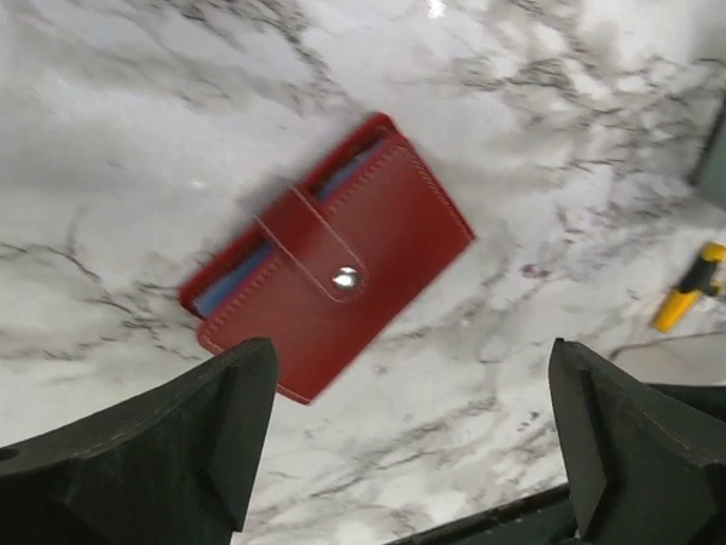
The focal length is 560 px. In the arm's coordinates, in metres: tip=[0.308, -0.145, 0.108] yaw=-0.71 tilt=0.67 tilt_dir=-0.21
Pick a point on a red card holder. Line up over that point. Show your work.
Red card holder: pixel (354, 254)
Where the gripper would land: (307, 249)
Gap right in the picture ≈ 0.018 m
Gap up in the picture ≈ -0.007 m
Picture right, in the arm's axes = (cos(yaw), sin(yaw)) = (cos(-0.71), sin(-0.71)) = (0.758, -0.652)
Picture up, in the arm's axes = (-sin(yaw), cos(yaw)) = (0.652, 0.758)
Move = gap right · picture right + gap up · picture up = 0.018 · (0.758, -0.652) + (-0.007) · (0.652, 0.758) = (0.009, -0.017) m
New position = tip + move = (0.308, -0.145) + (0.009, -0.017) = (0.317, -0.162) m
Distance to move = √(0.009² + (-0.017)²) = 0.019 m
Lined up before moving (within 0.02 m)? 0.019 < 0.02, so yes
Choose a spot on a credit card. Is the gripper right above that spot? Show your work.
Credit card: pixel (224, 288)
Where the gripper would land: (307, 249)
Gap right in the picture ≈ -0.028 m
Gap up in the picture ≈ -0.012 m
Picture right, in the arm's axes = (cos(yaw), sin(yaw)) = (cos(-0.71), sin(-0.71)) = (0.758, -0.652)
Picture up, in the arm's axes = (-sin(yaw), cos(yaw)) = (0.652, 0.758)
Move = gap right · picture right + gap up · picture up = -0.028 · (0.758, -0.652) + (-0.012) · (0.652, 0.758) = (-0.029, 0.009) m
New position = tip + move = (0.308, -0.145) + (-0.029, 0.009) = (0.279, -0.136) m
Distance to move = √((-0.029)² + 0.009²) = 0.030 m
Lined up (within 0.02 m)? 0.030 ≥ 0.02, so no
